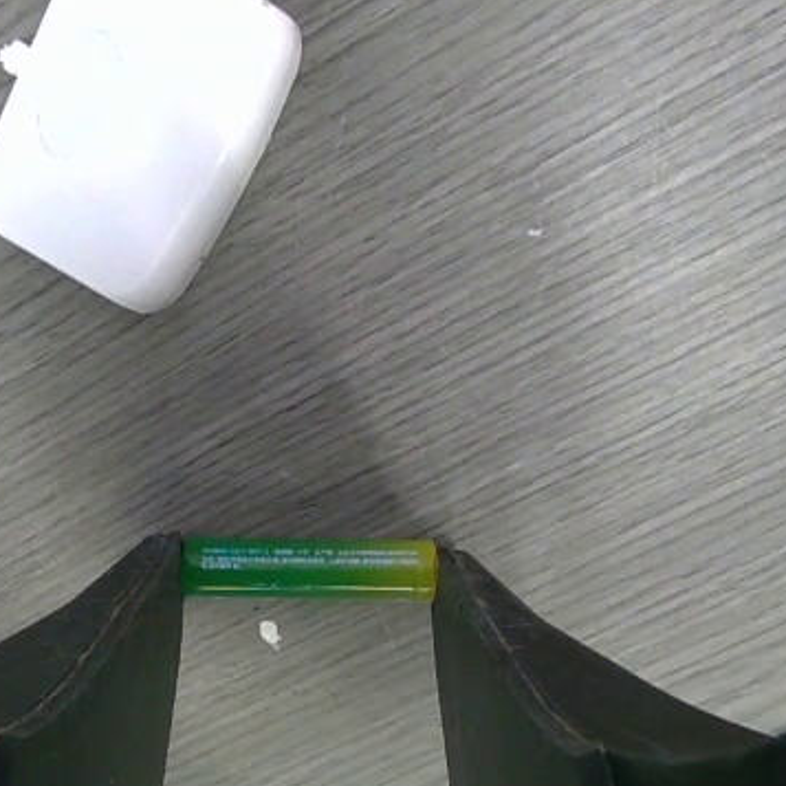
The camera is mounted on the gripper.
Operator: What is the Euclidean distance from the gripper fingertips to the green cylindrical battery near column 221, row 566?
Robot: 0.6 inches.
